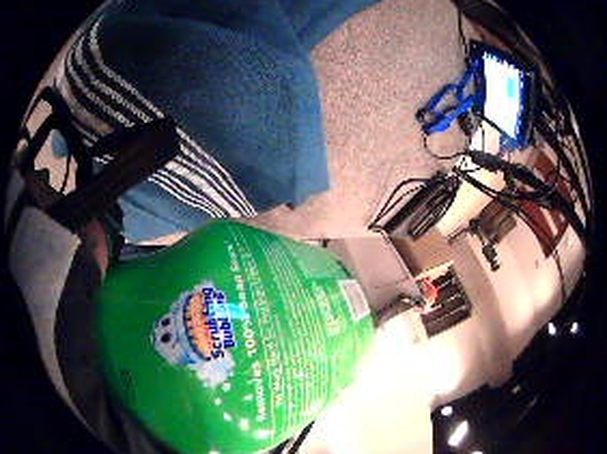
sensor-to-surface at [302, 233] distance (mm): 270
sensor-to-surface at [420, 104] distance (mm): 132
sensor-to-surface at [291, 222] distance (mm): 241
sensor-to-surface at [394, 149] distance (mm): 180
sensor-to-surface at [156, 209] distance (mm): 128
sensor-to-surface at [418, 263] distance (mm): 1064
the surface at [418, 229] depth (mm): 309
